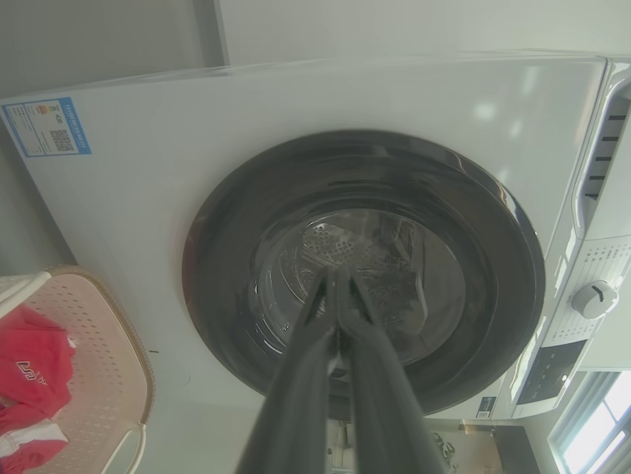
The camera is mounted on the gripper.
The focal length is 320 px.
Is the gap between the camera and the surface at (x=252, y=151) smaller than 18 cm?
no
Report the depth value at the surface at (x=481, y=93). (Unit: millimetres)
316 mm
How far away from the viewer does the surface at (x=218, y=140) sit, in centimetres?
38.8 cm
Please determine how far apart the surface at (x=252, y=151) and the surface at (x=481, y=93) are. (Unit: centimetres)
25.1 cm
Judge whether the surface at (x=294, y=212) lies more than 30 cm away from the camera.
yes
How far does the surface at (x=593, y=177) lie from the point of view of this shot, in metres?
0.341 m
